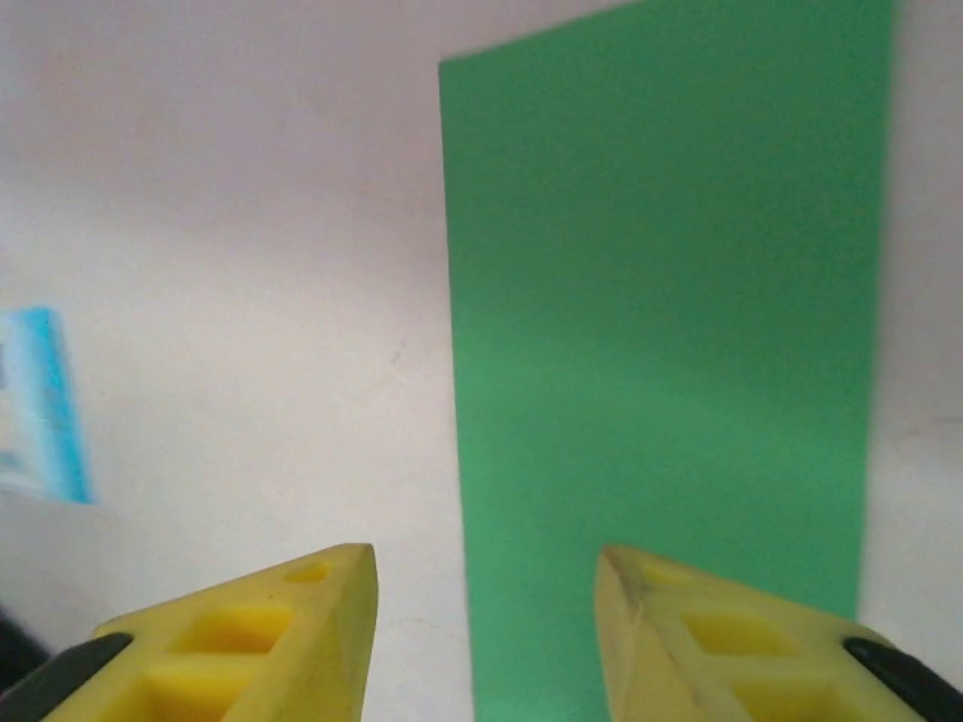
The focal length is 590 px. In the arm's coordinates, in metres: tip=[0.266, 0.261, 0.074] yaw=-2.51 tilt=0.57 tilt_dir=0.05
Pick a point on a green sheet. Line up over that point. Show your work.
Green sheet: at (664, 164)
Where the gripper would land: (603, 460)
Offset right in the picture ≈ 0.011 m
Offset up in the picture ≈ 0.070 m
Picture right, in the arm's axes = (cos(yaw), sin(yaw)) = (cos(-2.51), sin(-2.51)) = (-0.807, -0.590)
Picture up, in the arm's axes = (-sin(yaw), cos(yaw)) = (0.590, -0.807)
Move = offset right × picture right + offset up × picture up = 0.011 × (-0.807, -0.590) + 0.070 × (0.590, -0.807) = (0.032, -0.063) m
Target = tip + move = (0.266, 0.261) + (0.032, -0.063) = (0.298, 0.198) m
Distance to move = √(0.032² + (-0.063)²) = 0.071 m
Already lined up (within 0.02 m)? 0.071 ≥ 0.02, so no
